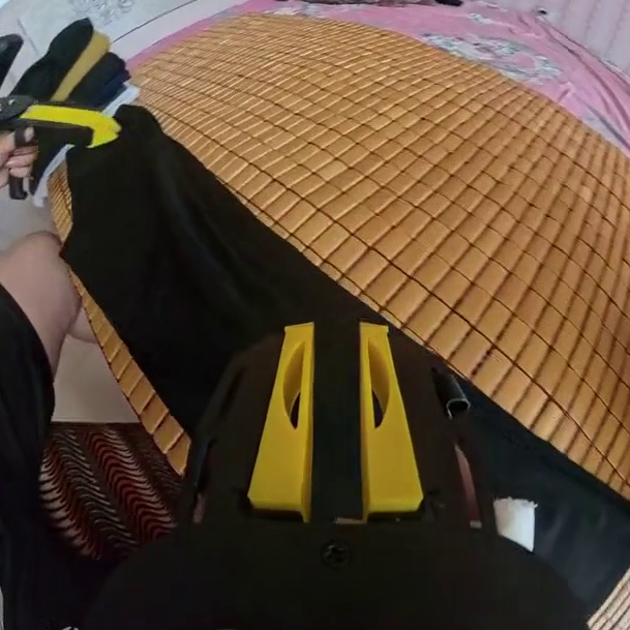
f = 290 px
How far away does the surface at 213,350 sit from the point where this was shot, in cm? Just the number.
24.4
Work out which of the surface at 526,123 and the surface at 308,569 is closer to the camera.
surface at 308,569
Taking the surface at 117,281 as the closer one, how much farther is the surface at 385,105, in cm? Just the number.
7.7
